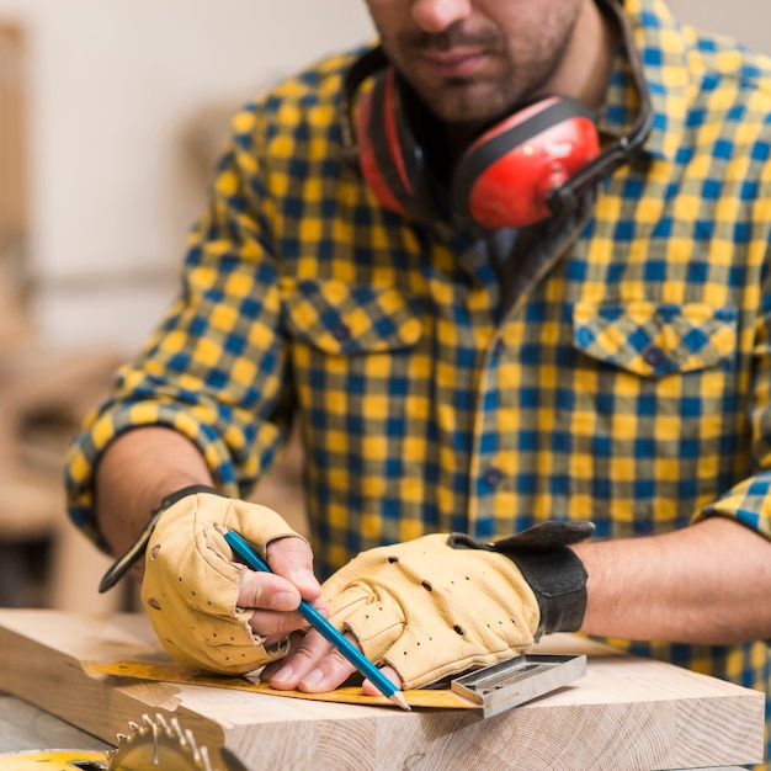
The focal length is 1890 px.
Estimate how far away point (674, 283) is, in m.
1.580
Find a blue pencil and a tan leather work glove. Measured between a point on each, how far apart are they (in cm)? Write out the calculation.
Blue pencil: at (320, 625), depth ~ 120.0 cm
Tan leather work glove: at (460, 599), depth ~ 124.6 cm
Gap across the image ~ 9.1 cm
Depth gap = 124.6 - 120.0 = 4.6 cm
Straight-line distance = sqrt(gap across the image**2 + depth gap**2) = sqrt(9.1**2 + 4.6**2) = 10.2 cm
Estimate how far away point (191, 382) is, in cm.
165.3
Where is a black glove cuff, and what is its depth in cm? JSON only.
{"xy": [547, 569], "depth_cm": 130.8}
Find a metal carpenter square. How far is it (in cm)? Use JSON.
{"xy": [517, 680], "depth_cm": 120.1}
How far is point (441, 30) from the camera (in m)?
1.487
